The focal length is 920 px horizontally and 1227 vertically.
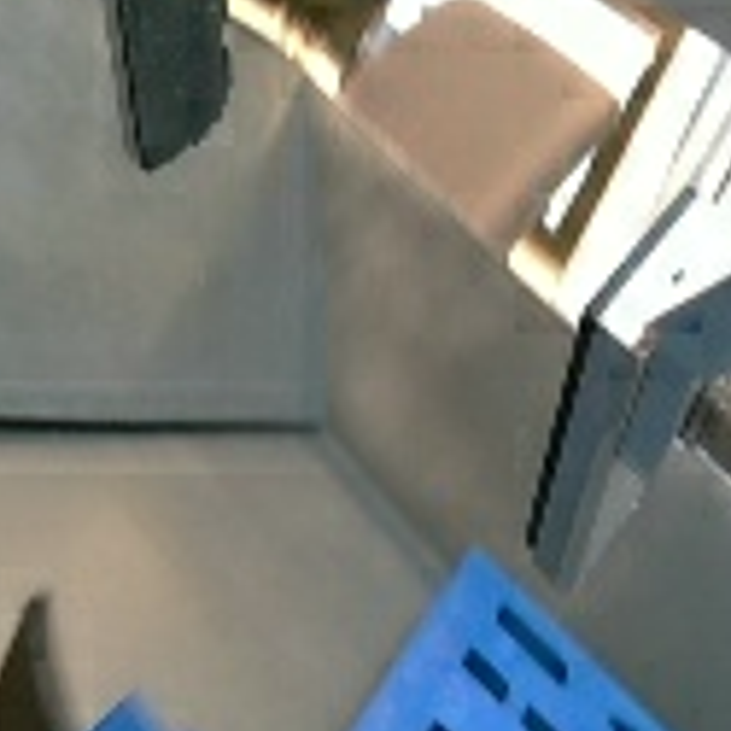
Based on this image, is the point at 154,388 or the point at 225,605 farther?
the point at 154,388

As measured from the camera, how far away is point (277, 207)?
2.115 ft

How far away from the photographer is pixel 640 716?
498mm

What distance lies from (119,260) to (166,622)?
17.1 cm

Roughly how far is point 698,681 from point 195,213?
37.3 centimetres

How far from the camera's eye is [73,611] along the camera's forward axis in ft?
1.161

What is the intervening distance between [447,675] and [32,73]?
298 millimetres

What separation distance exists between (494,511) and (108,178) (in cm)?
29.5

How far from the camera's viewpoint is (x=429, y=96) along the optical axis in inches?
47.81

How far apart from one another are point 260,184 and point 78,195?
6.88 inches

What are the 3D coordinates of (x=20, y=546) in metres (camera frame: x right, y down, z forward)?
(-0.141, 0.055, 0.361)

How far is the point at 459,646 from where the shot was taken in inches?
16.46

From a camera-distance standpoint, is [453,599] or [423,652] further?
[453,599]

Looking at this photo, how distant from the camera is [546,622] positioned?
1.679 ft

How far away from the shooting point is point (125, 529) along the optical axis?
41.7cm

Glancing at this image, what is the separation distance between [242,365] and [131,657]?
24.5 cm

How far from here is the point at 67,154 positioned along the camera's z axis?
46.9 cm

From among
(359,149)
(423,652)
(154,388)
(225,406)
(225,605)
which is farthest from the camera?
(359,149)

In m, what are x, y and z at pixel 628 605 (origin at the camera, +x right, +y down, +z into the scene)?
(0.165, 0.114, 0.576)

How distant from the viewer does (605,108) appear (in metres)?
1.109

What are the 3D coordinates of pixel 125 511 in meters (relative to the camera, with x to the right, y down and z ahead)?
(-0.115, 0.053, 0.428)

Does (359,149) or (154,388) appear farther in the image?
(359,149)

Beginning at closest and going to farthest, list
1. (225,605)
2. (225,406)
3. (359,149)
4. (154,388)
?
1. (225,605)
2. (154,388)
3. (225,406)
4. (359,149)
